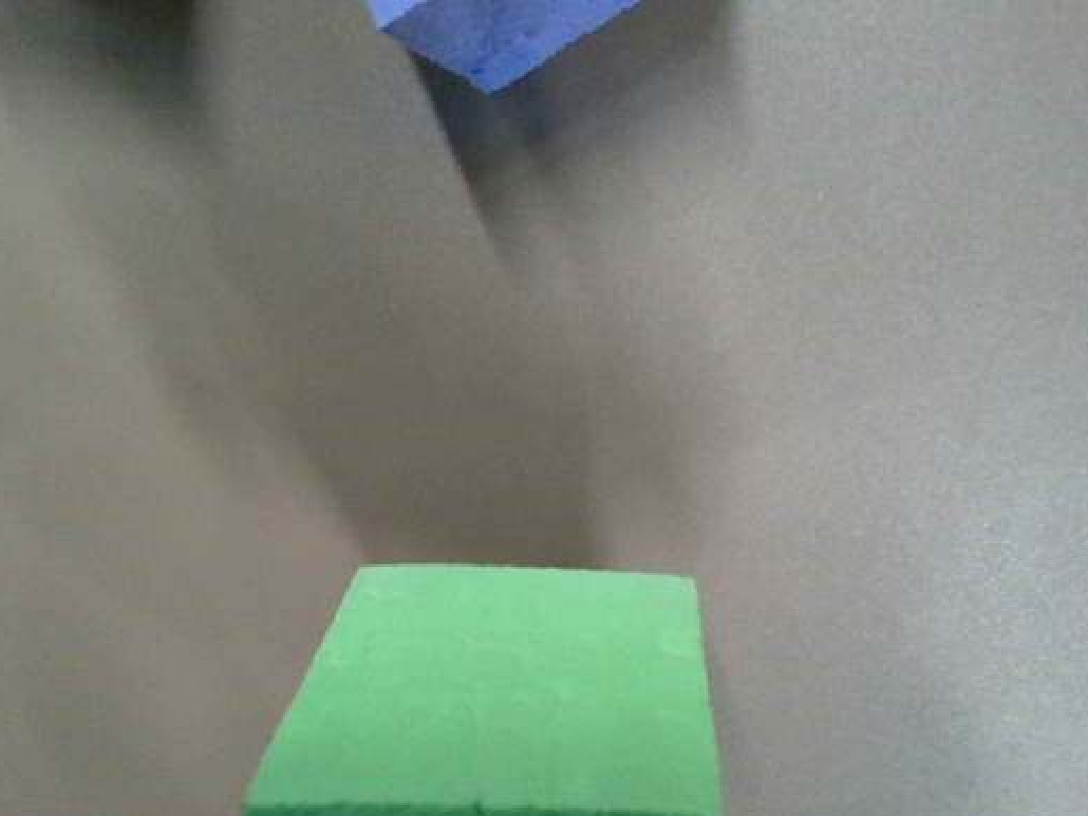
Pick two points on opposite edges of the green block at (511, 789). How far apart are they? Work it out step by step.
Actual size ≈ 5.9 cm
Opposite edges: (250, 789), (719, 789)
Size in the image = 719 − 250 = 469 px
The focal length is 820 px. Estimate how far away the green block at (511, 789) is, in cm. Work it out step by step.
Depth = focal length × actual size ÷ size in the image = 820 × 5.9 ÷ 469 = 10.3 cm
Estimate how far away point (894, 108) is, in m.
0.17
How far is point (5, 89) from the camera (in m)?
0.21
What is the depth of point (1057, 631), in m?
0.19
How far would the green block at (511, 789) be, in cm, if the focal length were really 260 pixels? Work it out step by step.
Depth = focal length × actual size ÷ size in the image = 260 × 5.9 ÷ 469 = 3.3 cm
